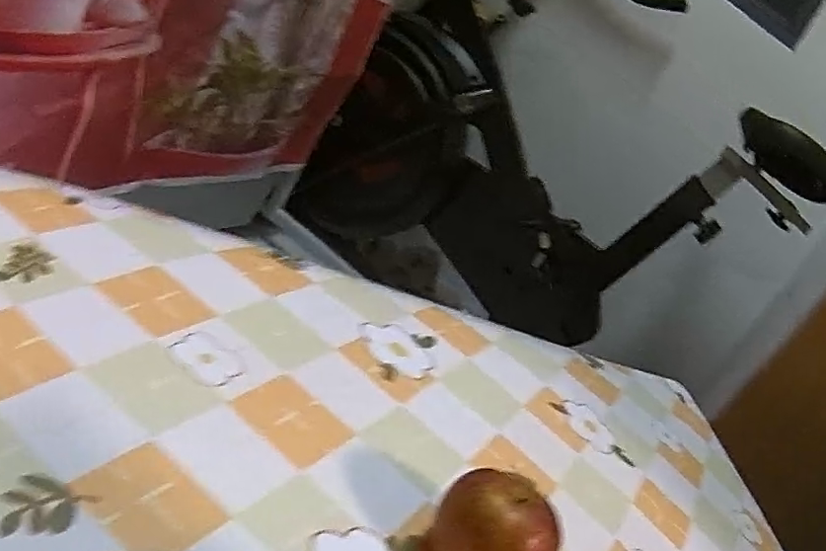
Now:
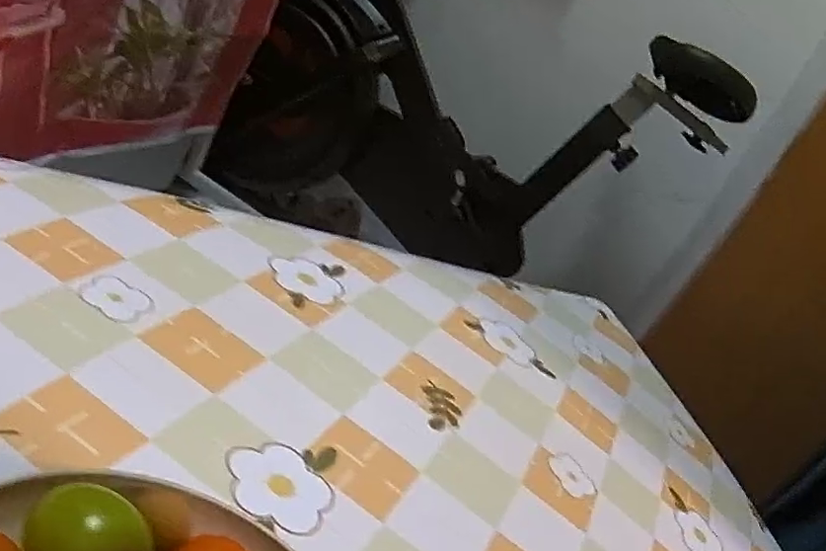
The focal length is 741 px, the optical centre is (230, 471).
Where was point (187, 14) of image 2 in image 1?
[281, 50]
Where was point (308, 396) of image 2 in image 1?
[395, 477]
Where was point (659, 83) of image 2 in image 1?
[748, 157]
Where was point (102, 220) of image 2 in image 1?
[194, 271]
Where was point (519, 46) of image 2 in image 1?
[609, 108]
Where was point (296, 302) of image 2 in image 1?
[386, 374]
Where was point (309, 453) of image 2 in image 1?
[393, 540]
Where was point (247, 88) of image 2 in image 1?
[335, 129]
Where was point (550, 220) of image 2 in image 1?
[628, 288]
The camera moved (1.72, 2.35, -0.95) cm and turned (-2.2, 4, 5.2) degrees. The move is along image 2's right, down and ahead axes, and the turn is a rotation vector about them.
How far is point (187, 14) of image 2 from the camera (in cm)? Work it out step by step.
Same point in image 1: (281, 50)
Lens distortion: too large to triangulate
Depth by eye ~ 103.5 cm
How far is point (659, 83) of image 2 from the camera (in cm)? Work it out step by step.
Same point in image 1: (748, 157)
Lens distortion: too large to triangulate
Depth by eye ~ 98.5 cm
